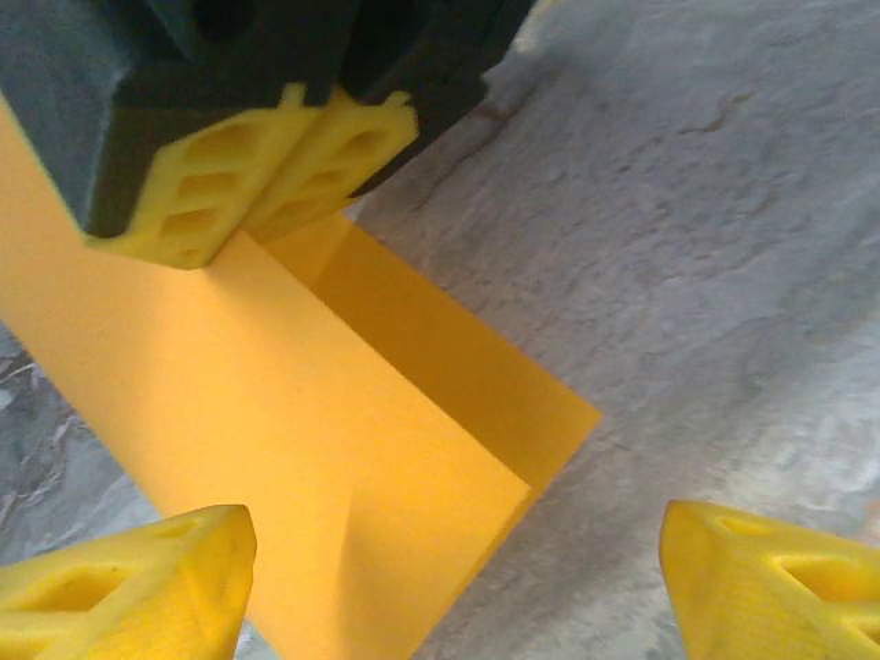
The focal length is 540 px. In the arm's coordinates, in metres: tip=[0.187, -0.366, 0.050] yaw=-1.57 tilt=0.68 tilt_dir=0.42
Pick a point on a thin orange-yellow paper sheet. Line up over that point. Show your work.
Thin orange-yellow paper sheet: at (382, 447)
Where the gripper would land: (454, 533)
Gap right in the picture ≈ -0.011 m
Gap up in the picture ≈ 0.014 m
Picture right, in the arm's axes = (cos(yaw), sin(yaw)) = (cos(-1.57), sin(-1.57)) = (0.001, -1.000)
Picture up, in the arm's axes = (-sin(yaw), cos(yaw)) = (1.000, 0.001)
Move = gap right × picture right + gap up × picture up = -0.011 × (0.001, -1.000) + 0.014 × (1.000, 0.001) = (0.014, 0.011) m
Target = tip + move = (0.187, -0.366) + (0.014, 0.011) = (0.201, -0.355) m
Length of the move = √(0.014² + 0.011²) = 0.018 m
Already lined up (within 0.02 m)? 0.018 < 0.02, so yes
